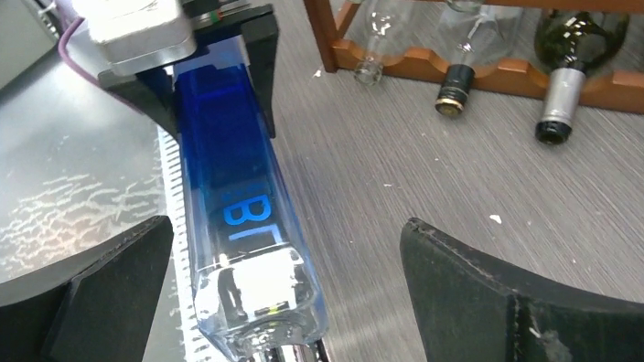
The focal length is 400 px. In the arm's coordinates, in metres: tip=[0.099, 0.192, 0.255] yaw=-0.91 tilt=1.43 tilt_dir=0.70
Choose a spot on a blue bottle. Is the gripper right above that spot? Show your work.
Blue bottle: at (237, 189)
Going straight down, the gripper lands at: (311, 264)
Error right in the image ≈ -0.045 m
Error up in the image ≈ 0.053 m
Image right, in the arm's axes = (cos(yaw), sin(yaw)) = (cos(-0.91), sin(-0.91)) = (0.614, -0.790)
Image up, in the arm's axes = (-sin(yaw), cos(yaw)) = (0.790, 0.614)
Move = error right * image right + error up * image up = -0.045 * (0.614, -0.790) + 0.053 * (0.790, 0.614) = (0.014, 0.068) m
Goal = tip + move = (0.099, 0.192) + (0.014, 0.068) = (0.113, 0.260) m
Length of the move = sqrt(0.014^2 + 0.068^2) = 0.069 m
Lined up (within 0.02 m)? 0.069 >= 0.02, so no
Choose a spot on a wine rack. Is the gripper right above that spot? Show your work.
Wine rack: at (492, 71)
Going straight down, the gripper lands at: (311, 264)
Error right in the image ≈ 0.161 m
Error up in the image ≈ 0.240 m
Image right, in the arm's axes = (cos(yaw), sin(yaw)) = (cos(-0.91), sin(-0.91)) = (0.614, -0.790)
Image up, in the arm's axes = (-sin(yaw), cos(yaw)) = (0.790, 0.614)
Move = error right * image right + error up * image up = 0.161 * (0.614, -0.790) + 0.240 * (0.790, 0.614) = (0.288, 0.020) m
Goal = tip + move = (0.099, 0.192) + (0.288, 0.020) = (0.387, 0.212) m
Length of the move = sqrt(0.288^2 + 0.020^2) = 0.289 m
Lined up (within 0.02 m)? 0.289 >= 0.02, so no
